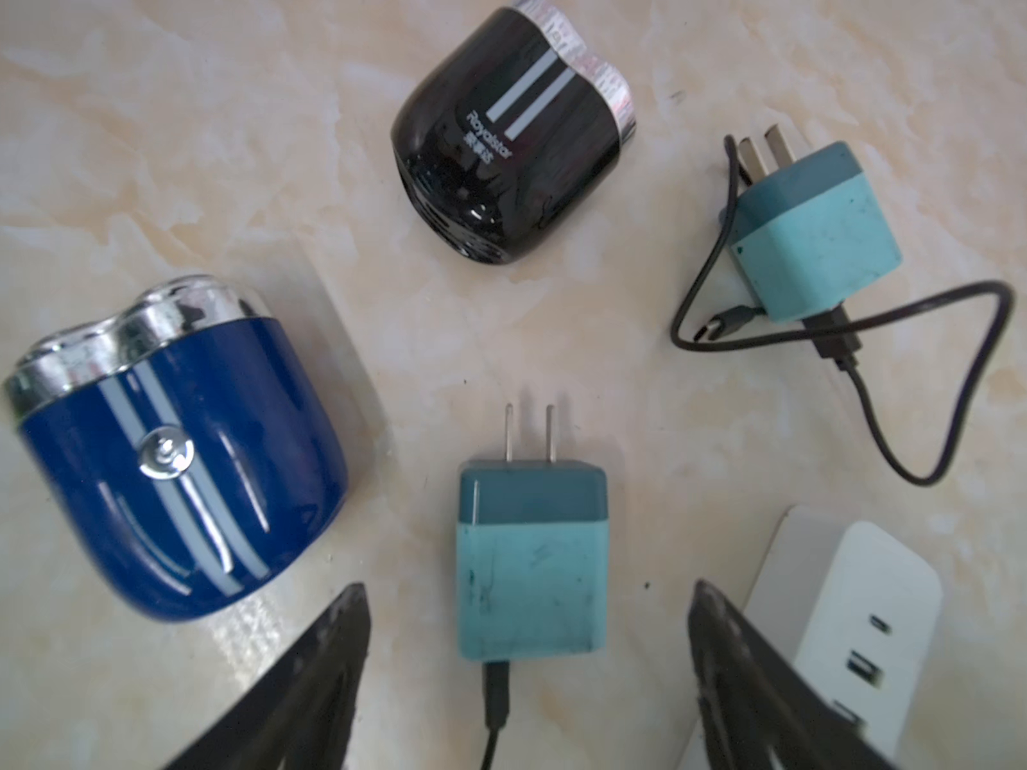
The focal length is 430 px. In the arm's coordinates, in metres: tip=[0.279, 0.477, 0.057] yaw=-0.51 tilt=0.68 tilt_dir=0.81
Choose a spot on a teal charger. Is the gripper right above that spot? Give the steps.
Teal charger: at (530, 573)
Going straight down, the gripper lands at: (518, 593)
Offset right in the picture ≈ 0.003 m
Offset up in the picture ≈ 0.004 m
Picture right, in the arm's axes = (cos(yaw), sin(yaw)) = (cos(-0.51), sin(-0.51)) = (0.873, -0.488)
Picture up, in the arm's axes = (-sin(yaw), cos(yaw)) = (0.488, 0.873)
Move = offset right × picture right + offset up × picture up = 0.003 × (0.873, -0.488) + 0.004 × (0.488, 0.873) = (0.005, 0.002) m
New position = tip + move = (0.279, 0.477) + (0.005, 0.002) = (0.284, 0.479) m
Distance to move = √(0.005² + 0.002²) = 0.005 m
Lined up (within 0.02 m)? 0.005 < 0.02, so yes
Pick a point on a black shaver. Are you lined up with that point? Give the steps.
Black shaver: at (514, 139)
Going straight down, the gripper lands at: (518, 593)
Offset right in the picture ≈ -0.005 m
Offset up in the picture ≈ 0.112 m
Picture right, in the arm's axes = (cos(yaw), sin(yaw)) = (cos(-0.51), sin(-0.51)) = (0.873, -0.488)
Picture up, in the arm's axes = (-sin(yaw), cos(yaw)) = (0.488, 0.873)
Move = offset right × picture right + offset up × picture up = -0.005 × (0.873, -0.488) + 0.112 × (0.488, 0.873) = (0.050, 0.100) m
New position = tip + move = (0.279, 0.477) + (0.050, 0.100) = (0.329, 0.577) m
Distance to move = √(0.050² + 0.100²) = 0.112 m
Lined up (within 0.02 m)? 0.112 ≥ 0.02, so no
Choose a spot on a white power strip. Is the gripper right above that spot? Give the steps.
White power strip: at (861, 599)
Going straight down, the gripper lands at: (518, 593)
Offset right in the picture ≈ 0.106 m
Offset up in the picture ≈ -0.006 m
Picture right, in the arm's axes = (cos(yaw), sin(yaw)) = (cos(-0.51), sin(-0.51)) = (0.873, -0.488)
Picture up, in the arm's axes = (-sin(yaw), cos(yaw)) = (0.488, 0.873)
Move = offset right × picture right + offset up × picture up = 0.106 × (0.873, -0.488) + (-0.006) × (0.488, 0.873) = (0.090, -0.057) m
New position = tip + move = (0.279, 0.477) + (0.090, -0.057) = (0.369, 0.420) m
Distance to move = √(0.090² + (-0.057)²) = 0.107 m
Lined up (within 0.02 m)? 0.107 ≥ 0.02, so no
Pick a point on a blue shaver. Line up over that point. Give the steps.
Blue shaver: at (174, 453)
Going straight down, the gripper lands at: (518, 593)
Offset right in the picture ≈ -0.078 m
Offset up in the picture ≈ 0.032 m
Picture right, in the arm's axes = (cos(yaw), sin(yaw)) = (cos(-0.51), sin(-0.51)) = (0.873, -0.488)
Picture up, in the arm's axes = (-sin(yaw), cos(yaw)) = (0.488, 0.873)
Move = offset right × picture right + offset up × picture up = -0.078 × (0.873, -0.488) + 0.032 × (0.488, 0.873) = (-0.052, 0.066) m
New position = tip + move = (0.279, 0.477) + (-0.052, 0.066) = (0.227, 0.543) m
Distance to move = √((-0.052)² + 0.066²) = 0.084 m
Lined up before moving (within 0.02 m)? 0.084 ≥ 0.02, so no
